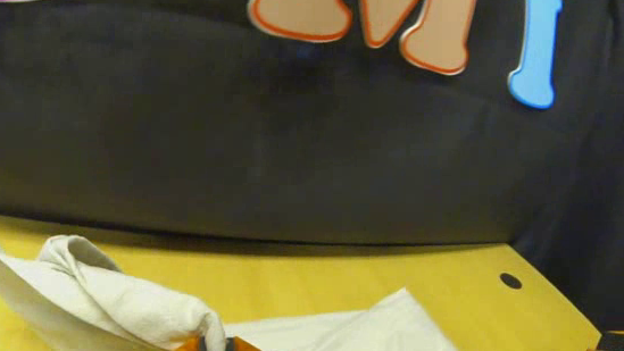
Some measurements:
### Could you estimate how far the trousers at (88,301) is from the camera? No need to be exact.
From the lens, the trousers at (88,301) are about 13 centimetres away.

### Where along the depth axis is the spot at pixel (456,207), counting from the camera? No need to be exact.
Judging by eye, the spot at pixel (456,207) is 56 centimetres from the camera.

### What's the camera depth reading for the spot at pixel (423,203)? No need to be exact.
The distance between the camera and the spot at pixel (423,203) comes out to 52 centimetres.

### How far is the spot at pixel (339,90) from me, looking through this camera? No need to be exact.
Relative to the camera, the spot at pixel (339,90) sits at a depth of 37 centimetres.

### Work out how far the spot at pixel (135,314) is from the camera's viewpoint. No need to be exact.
The depth of the spot at pixel (135,314) is 13 centimetres.

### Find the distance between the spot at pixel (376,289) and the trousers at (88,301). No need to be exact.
A string stretched from the spot at pixel (376,289) to the trousers at (88,301) would measure 41 centimetres.

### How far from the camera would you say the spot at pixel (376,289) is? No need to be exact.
The spot at pixel (376,289) is at a depth of 48 centimetres.

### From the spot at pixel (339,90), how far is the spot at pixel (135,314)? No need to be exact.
A string stretched from the spot at pixel (339,90) to the spot at pixel (135,314) would measure 31 centimetres.

